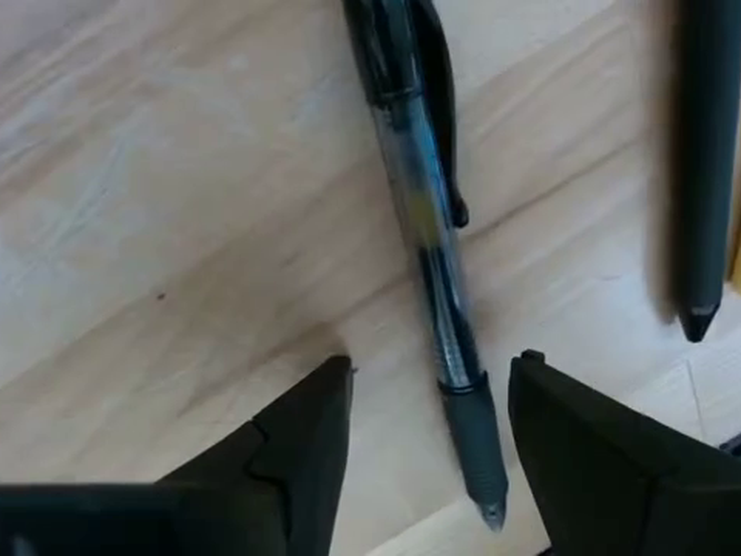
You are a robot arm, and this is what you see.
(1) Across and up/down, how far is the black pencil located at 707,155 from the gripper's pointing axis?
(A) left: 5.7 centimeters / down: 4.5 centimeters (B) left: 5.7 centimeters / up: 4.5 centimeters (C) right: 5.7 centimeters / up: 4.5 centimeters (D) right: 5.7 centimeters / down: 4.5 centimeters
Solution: C
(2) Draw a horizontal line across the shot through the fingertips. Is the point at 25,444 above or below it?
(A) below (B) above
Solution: A
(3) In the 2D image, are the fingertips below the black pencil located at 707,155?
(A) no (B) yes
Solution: B
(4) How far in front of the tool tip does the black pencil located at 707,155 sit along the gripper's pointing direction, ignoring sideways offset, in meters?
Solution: 0.007 meters
